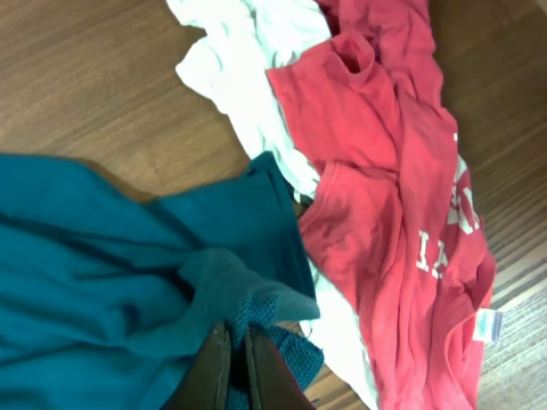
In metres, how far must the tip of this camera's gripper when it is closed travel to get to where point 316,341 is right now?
0.329

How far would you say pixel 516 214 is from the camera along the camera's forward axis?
0.429m

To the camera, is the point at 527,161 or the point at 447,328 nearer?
the point at 447,328

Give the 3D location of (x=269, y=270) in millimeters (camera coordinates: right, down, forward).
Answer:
(-5, 66, 375)

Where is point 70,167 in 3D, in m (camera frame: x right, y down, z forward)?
(-0.235, -0.043, 0.408)

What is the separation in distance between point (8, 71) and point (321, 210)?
0.416m

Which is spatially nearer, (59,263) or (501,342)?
(59,263)

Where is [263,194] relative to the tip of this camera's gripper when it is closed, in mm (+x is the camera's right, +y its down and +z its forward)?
(-3, -46, 305)

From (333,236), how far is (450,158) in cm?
14.0

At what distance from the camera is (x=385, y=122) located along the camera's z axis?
1.289 ft

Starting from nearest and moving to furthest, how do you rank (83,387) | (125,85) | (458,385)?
(83,387), (458,385), (125,85)

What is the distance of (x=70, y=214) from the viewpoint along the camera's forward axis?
0.395 meters

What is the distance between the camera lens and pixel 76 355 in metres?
0.365

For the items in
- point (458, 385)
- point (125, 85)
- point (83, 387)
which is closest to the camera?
point (83, 387)

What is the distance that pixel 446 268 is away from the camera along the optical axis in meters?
0.389

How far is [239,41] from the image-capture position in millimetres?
389

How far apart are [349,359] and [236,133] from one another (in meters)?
0.277

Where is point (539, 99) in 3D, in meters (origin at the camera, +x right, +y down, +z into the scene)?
(0.305, -0.121, 0.447)

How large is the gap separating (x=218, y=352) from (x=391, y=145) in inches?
13.87

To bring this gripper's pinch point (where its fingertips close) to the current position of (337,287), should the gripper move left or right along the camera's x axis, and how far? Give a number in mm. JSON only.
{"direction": "right", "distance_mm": 75}

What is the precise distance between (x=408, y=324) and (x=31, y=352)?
39.5cm

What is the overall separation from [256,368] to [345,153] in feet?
1.112

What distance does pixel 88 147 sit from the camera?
1.376 ft

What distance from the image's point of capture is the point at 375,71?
0.383 metres

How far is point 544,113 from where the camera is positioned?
1.461 ft

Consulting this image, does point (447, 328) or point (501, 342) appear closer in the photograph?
point (447, 328)

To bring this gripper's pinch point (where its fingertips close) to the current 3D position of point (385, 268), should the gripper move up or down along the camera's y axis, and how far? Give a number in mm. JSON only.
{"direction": "down", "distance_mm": 27}
